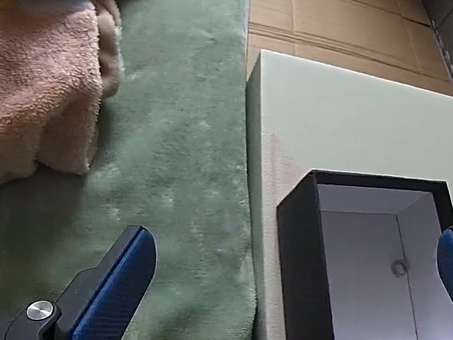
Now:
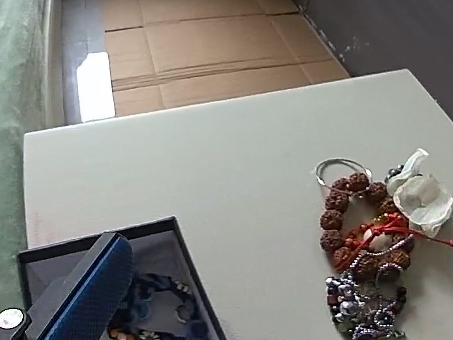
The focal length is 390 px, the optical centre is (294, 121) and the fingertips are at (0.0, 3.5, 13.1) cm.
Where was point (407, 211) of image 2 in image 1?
out of view
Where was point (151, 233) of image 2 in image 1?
[419, 189]
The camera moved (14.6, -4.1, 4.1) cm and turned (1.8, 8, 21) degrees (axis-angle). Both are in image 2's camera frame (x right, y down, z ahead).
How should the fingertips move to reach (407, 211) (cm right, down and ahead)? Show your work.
Same point in image 1: out of view, so can't triangulate
Depth by eye ≈ 30.5 cm
Right of the camera ≈ 9.3 cm
Down from the camera ≈ 7.4 cm
Offset = (right, down, depth) - fingertips = (9.3, 7.4, 30.5) - (0.0, 3.5, 13.1) = (9.3, 3.9, 17.4) cm
Between the fingers? no
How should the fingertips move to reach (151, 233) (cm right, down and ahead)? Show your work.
Same point in image 1: (419, 189)
Lens distortion: too large to triangulate
Depth by eye ≈ 21.2 cm
Right of the camera ≈ -8.4 cm
Down from the camera ≈ 6.6 cm
Offset = (right, down, depth) - fingertips = (-8.4, 6.6, 21.2) - (0.0, 3.5, 13.1) = (-8.4, 3.1, 8.1) cm
Between the fingers? no
